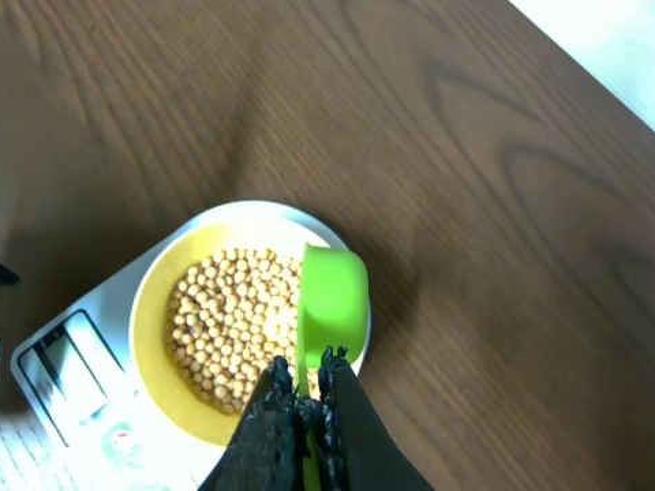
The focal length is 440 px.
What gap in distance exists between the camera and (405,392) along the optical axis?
0.304 m

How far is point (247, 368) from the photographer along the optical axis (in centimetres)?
25.0

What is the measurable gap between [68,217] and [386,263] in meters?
0.236

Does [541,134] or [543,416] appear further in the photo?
[541,134]

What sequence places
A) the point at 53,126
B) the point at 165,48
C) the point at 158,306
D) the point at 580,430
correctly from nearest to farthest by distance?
the point at 158,306 < the point at 580,430 < the point at 53,126 < the point at 165,48

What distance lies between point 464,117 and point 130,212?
0.270 meters

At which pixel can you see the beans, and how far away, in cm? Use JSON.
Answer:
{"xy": [223, 321], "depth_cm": 25.4}

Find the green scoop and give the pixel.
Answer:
[335,307]

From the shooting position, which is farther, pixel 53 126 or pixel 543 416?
pixel 53 126

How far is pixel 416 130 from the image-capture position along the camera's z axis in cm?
35.4

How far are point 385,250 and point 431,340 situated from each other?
7.1cm

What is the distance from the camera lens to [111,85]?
342 mm

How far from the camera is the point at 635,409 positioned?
31.5 cm

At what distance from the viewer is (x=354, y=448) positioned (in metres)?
0.064

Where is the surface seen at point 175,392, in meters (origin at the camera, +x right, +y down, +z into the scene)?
(-0.081, 0.078, 0.229)

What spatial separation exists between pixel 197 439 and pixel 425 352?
166 millimetres

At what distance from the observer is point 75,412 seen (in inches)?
10.41

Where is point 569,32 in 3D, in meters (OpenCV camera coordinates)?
(0.195, -0.173, 0.371)

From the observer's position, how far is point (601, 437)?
0.308 meters
